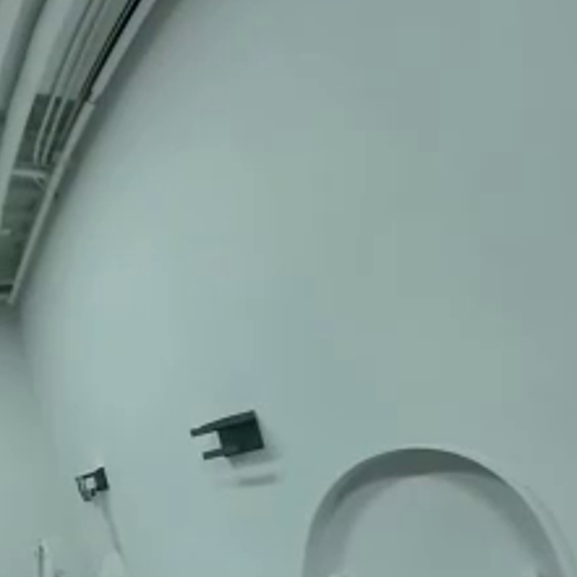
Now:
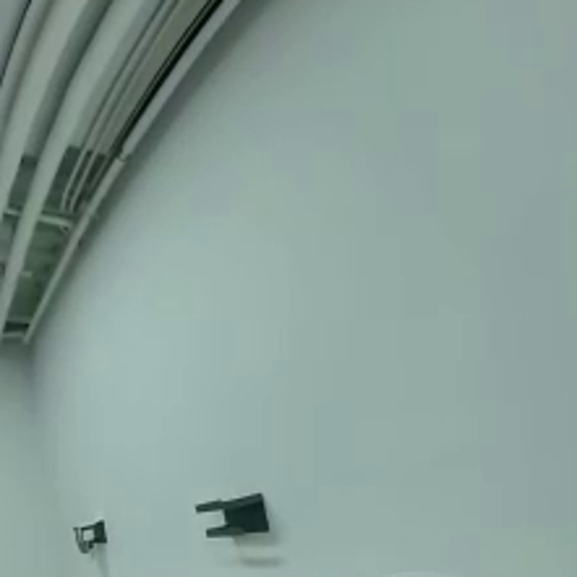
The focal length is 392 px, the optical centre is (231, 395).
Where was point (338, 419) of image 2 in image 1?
[321, 324]
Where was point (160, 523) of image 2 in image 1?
[158, 457]
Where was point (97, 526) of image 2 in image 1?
[98, 473]
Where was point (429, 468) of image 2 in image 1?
[413, 361]
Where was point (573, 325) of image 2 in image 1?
[542, 206]
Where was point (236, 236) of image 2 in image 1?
[210, 161]
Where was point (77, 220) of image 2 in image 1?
[51, 171]
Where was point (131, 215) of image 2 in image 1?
[105, 158]
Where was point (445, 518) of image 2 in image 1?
[432, 409]
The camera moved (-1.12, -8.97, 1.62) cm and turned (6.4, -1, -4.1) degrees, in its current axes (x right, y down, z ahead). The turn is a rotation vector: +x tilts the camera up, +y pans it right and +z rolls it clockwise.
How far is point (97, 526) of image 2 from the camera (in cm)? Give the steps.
Same point in image 1: (98, 473)
Lens distortion: too large to triangulate
Depth: about 177.3 cm
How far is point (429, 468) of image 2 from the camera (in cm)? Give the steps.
Same point in image 1: (413, 361)
Lens distortion: too large to triangulate
Depth: about 62.7 cm
